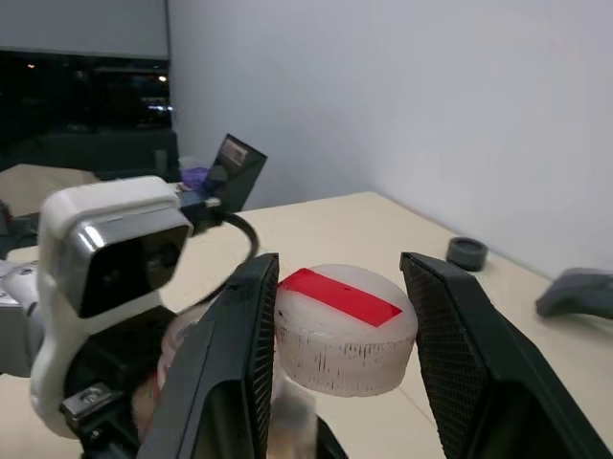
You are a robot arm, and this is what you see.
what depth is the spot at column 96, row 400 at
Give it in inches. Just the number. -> 5.8
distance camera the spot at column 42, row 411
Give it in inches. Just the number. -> 6.3
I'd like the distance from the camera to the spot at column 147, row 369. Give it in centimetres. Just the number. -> 14.9
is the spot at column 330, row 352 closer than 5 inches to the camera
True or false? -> True.
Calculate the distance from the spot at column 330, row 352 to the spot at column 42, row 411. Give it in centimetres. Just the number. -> 15.2
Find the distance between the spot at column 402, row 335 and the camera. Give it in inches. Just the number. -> 3.3
